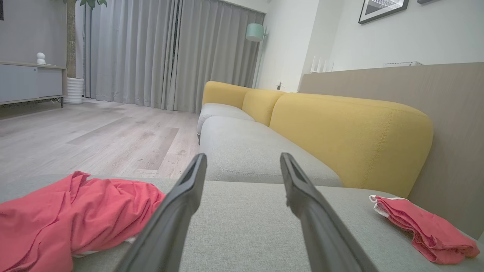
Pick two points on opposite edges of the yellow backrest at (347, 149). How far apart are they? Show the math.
True span ~ 40.2 cm
Edges: (342, 181), (357, 98)
Apparent span = sqrt((357 - 342)**2 + (181 - 98)**2) = 84 px
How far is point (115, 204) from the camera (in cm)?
22.0
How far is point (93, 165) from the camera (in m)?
1.109
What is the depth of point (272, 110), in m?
1.763
